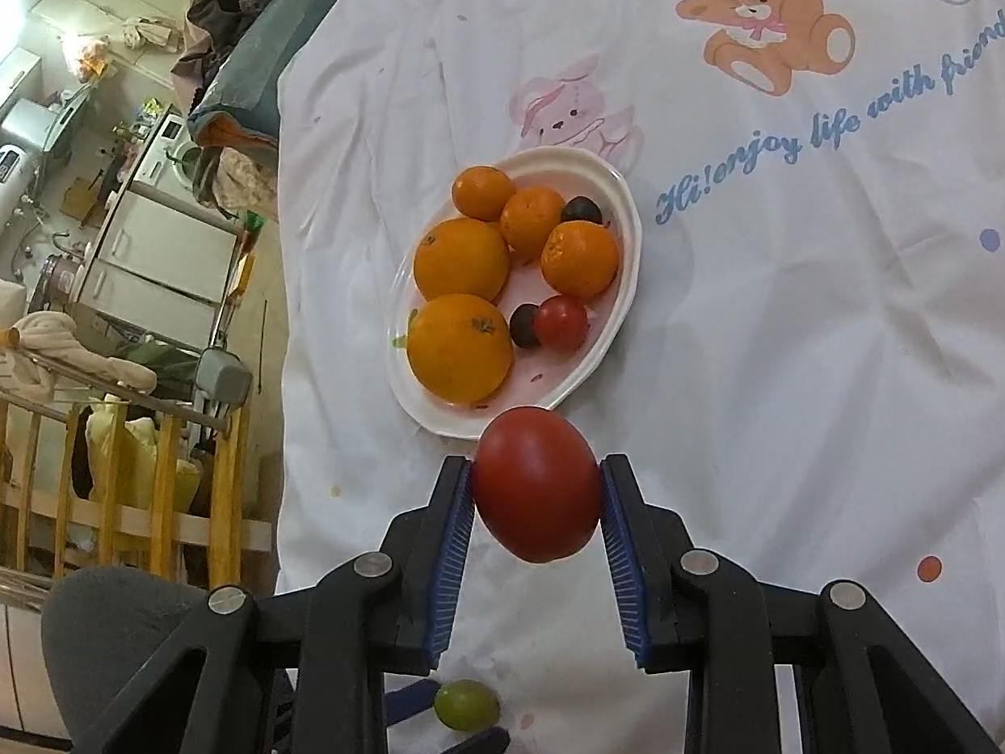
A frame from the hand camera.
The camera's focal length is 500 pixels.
Q: How wide is the orange at (459, 337), for grasping purposes, in m?
A: 0.061
Q: Determine whether the orange at (459, 337) or the red tomato at (536, 476) is closer to the camera.
A: red tomato
Q: closer one? the sheet at (908, 351) / the white plate
A: sheet
Q: how far the orange at (459, 337) from the red tomato at (536, 476)
Answer in m.
A: 0.168
Q: The white plate at (580, 180) to the sheet at (908, 351), how far, in m?
A: 0.213
